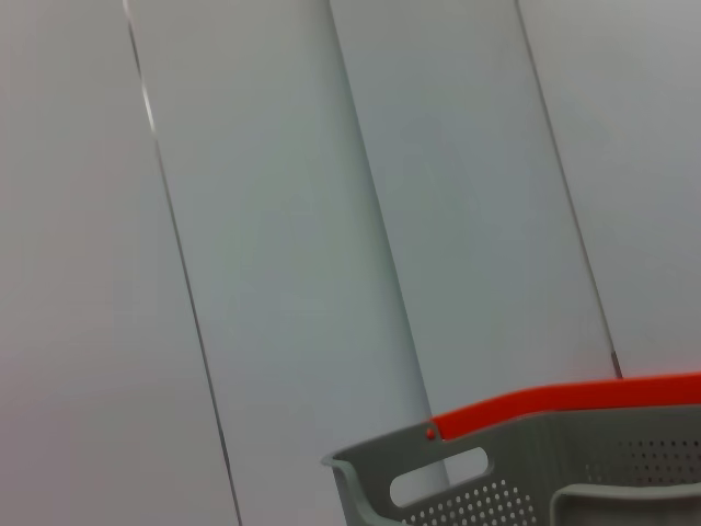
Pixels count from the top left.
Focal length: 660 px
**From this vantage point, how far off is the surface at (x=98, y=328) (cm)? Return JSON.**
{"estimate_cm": 83.8}

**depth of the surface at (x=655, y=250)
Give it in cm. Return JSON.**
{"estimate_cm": 54.7}

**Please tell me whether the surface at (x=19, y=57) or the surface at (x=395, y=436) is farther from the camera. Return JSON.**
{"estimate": "surface at (x=19, y=57)"}

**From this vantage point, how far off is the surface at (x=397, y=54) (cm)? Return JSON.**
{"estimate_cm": 80.4}

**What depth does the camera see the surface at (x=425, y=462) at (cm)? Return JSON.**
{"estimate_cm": 60.2}

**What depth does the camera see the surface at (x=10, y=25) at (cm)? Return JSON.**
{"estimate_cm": 84.3}

